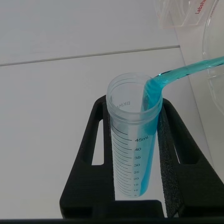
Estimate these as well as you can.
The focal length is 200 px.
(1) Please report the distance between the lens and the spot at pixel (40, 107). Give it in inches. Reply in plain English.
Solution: From the lens, the spot at pixel (40, 107) is about 15.1 inches away.
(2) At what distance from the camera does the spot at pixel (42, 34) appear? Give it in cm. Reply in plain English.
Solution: From the lens, the spot at pixel (42, 34) is about 43.1 centimeters away.
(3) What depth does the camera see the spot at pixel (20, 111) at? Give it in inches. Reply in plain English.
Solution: Seen from the camera, the spot at pixel (20, 111) lies at a depth of 15.0 inches.
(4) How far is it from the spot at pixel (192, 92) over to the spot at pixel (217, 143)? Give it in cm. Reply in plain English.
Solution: The real-world distance between the spot at pixel (192, 92) and the spot at pixel (217, 143) is approximately 10.4 centimeters.
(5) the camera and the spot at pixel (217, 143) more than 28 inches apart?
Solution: Nope.
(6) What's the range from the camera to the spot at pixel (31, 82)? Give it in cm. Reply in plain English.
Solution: From the viewpoint of this photo, the spot at pixel (31, 82) is 40.0 centimeters away.
